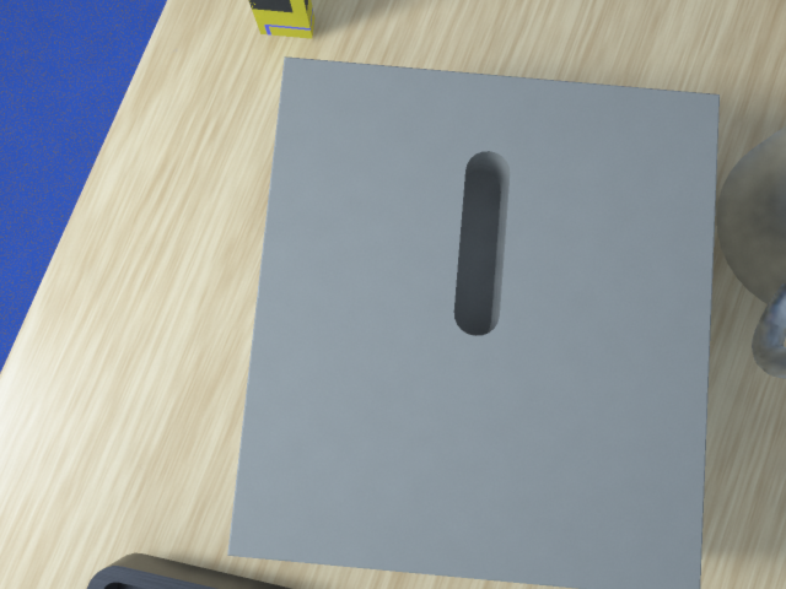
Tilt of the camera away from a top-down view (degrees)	7
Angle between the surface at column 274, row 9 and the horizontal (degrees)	90
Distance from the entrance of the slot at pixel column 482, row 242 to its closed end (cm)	2.1
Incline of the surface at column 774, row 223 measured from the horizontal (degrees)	90
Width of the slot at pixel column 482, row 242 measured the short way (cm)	1.4
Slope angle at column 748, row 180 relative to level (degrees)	90
